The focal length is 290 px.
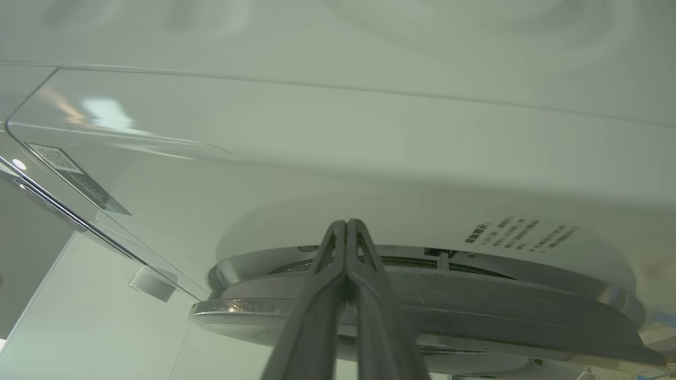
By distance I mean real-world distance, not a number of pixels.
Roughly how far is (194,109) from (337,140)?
67 millimetres

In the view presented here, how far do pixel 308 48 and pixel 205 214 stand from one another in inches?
4.17

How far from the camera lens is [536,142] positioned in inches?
4.90

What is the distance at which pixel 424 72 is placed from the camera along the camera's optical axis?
150 millimetres

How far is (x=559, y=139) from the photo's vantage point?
0.12 m

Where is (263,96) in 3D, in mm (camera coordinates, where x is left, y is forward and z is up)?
(35, 144, 44)

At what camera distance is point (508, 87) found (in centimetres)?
14.4

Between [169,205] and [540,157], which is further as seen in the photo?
[169,205]

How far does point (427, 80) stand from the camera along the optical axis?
0.482 feet

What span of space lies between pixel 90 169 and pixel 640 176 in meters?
0.26

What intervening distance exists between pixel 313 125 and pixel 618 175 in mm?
132

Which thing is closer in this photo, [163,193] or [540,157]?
[540,157]

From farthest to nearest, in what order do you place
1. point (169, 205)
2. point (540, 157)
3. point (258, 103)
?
1. point (169, 205)
2. point (258, 103)
3. point (540, 157)

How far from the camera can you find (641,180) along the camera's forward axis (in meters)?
0.11

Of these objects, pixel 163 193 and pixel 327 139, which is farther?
pixel 163 193

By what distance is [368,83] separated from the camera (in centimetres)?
14.7

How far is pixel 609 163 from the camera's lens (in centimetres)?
11.8

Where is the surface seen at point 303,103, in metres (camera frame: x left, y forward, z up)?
(0.016, 0.142, 0.041)

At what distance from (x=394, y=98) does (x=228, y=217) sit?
0.360 ft

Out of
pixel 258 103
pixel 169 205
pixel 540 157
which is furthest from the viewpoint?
pixel 169 205

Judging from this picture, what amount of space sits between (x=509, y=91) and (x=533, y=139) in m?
0.03

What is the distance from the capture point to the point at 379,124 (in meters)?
0.13

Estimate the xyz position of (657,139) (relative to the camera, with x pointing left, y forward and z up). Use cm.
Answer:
(-14.6, 12.3, 2.4)
